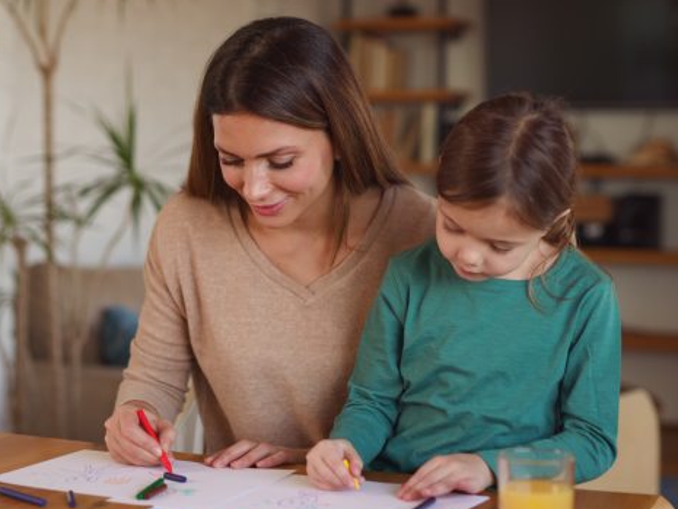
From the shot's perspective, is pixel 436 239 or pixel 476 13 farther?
pixel 476 13

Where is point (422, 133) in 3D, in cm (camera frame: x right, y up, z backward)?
(43, 62, -577)

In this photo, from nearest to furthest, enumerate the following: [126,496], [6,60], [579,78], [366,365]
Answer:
1. [126,496]
2. [366,365]
3. [6,60]
4. [579,78]

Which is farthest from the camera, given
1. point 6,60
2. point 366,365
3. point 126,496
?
point 6,60

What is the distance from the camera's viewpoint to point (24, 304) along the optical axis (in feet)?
10.7

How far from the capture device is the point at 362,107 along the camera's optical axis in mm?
1620

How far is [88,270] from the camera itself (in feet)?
12.4

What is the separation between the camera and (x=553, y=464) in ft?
3.58

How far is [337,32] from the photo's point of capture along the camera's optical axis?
6134 mm

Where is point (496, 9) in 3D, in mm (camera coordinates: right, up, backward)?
(813, 1266, -5779)

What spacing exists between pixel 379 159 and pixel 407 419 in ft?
1.41

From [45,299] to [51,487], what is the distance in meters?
2.28

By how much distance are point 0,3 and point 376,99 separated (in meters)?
2.77

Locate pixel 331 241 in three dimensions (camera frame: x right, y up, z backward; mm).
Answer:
(-11, 20, -1739)

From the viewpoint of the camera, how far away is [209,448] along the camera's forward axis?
1.81m

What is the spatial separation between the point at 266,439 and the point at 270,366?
0.12 meters

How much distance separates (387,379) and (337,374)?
0.22 meters

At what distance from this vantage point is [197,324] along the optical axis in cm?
173

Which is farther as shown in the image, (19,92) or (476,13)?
(476,13)

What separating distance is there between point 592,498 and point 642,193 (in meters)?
4.54

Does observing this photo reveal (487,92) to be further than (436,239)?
Yes

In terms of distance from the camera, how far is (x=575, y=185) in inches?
54.7

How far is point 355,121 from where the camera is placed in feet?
5.27
